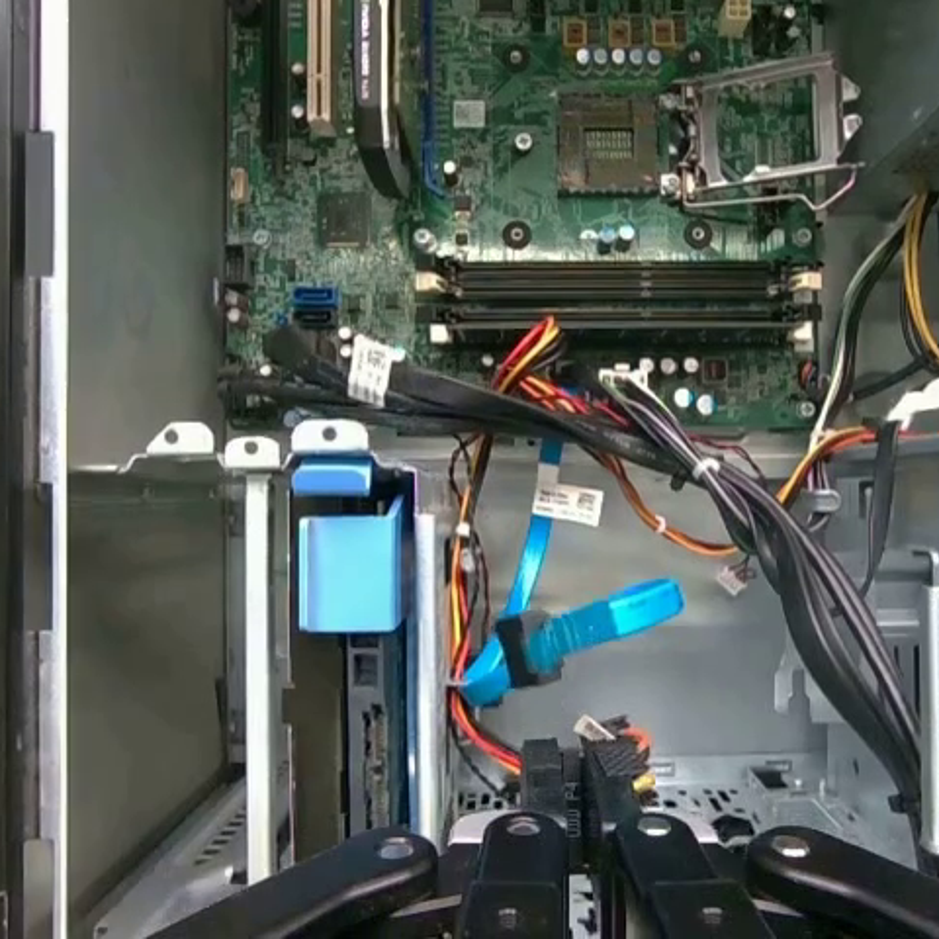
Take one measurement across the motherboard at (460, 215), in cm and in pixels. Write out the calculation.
Actual size ≈ 24.2 cm
Edge pixels: (227, 215), (814, 215)
Size in the image = 814 - 227 = 587 px
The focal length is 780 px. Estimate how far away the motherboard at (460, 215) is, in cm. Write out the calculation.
Depth = focal length · actual size / size in the image = 780 · 24.2 / 587 = 32.2 cm
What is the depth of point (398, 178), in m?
0.279
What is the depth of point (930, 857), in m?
0.191
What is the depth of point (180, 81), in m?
0.275
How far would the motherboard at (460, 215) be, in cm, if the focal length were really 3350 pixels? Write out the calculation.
Depth = focal length · actual size / size in the image = 3350 · 24.2 / 587 = 138.1 cm
